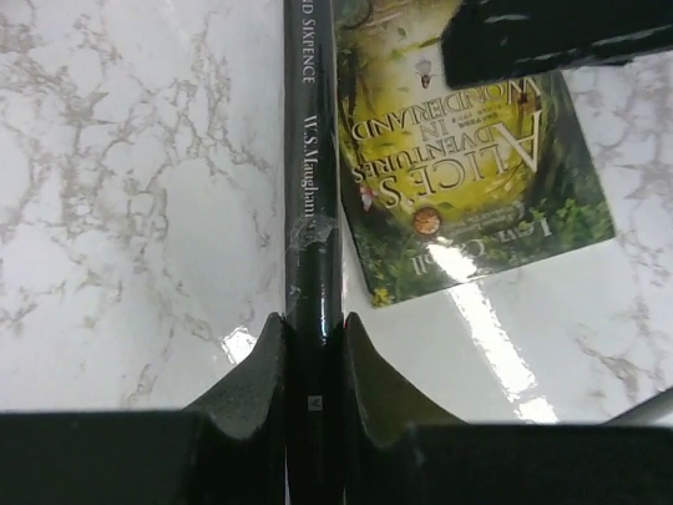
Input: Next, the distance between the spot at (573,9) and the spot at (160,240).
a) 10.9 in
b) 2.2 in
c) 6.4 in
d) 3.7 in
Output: a)
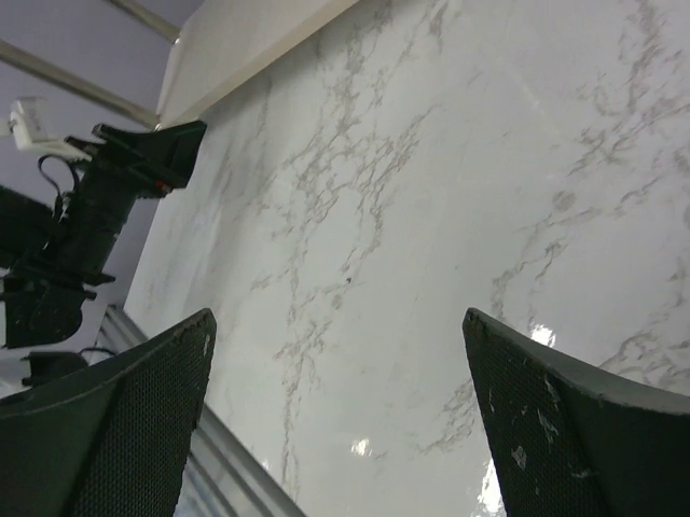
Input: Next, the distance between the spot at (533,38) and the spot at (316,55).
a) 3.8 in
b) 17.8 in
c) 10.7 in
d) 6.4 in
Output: c)
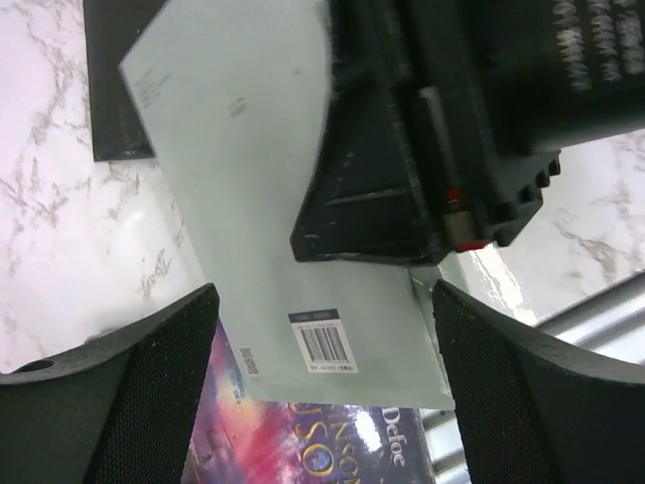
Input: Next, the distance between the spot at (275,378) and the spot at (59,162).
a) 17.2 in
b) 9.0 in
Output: b)
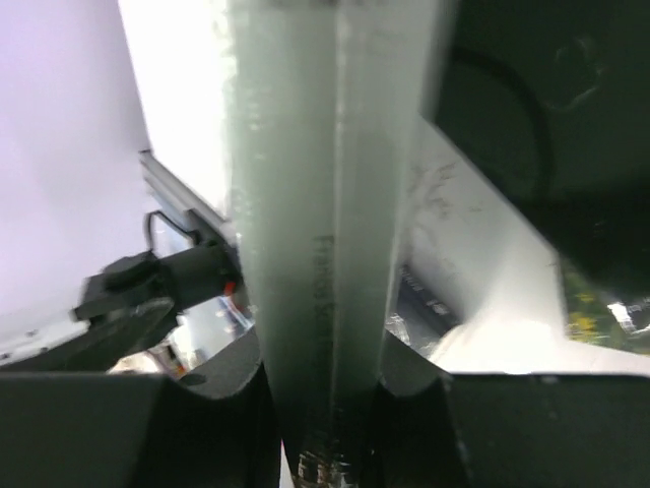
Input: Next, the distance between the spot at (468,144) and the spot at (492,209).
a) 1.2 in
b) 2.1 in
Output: b)
